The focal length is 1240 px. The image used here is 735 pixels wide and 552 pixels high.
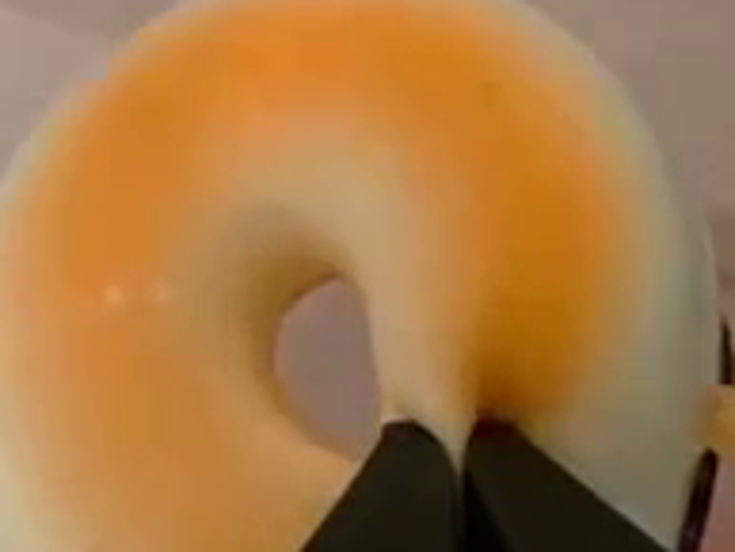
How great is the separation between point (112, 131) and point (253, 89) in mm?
14

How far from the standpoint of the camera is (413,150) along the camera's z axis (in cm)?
11.2

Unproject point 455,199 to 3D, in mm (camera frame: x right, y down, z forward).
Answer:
(8, -7, 110)

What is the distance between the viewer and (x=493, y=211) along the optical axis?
0.110m

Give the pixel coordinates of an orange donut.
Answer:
[276,298]

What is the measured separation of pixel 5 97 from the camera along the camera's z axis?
0.236m

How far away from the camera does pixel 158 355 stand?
0.367ft

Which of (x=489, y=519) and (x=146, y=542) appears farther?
(x=146, y=542)

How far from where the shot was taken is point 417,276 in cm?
10.9

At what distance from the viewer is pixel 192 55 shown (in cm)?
12.1

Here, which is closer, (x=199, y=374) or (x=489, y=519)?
(x=489, y=519)

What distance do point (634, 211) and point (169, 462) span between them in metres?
0.047

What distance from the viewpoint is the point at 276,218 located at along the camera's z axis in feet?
0.382

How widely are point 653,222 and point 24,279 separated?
0.058m

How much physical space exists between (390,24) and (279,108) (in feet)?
0.044

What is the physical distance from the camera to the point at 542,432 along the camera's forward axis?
0.104 meters

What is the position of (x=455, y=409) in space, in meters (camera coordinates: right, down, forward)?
(0.007, 0.011, 0.104)
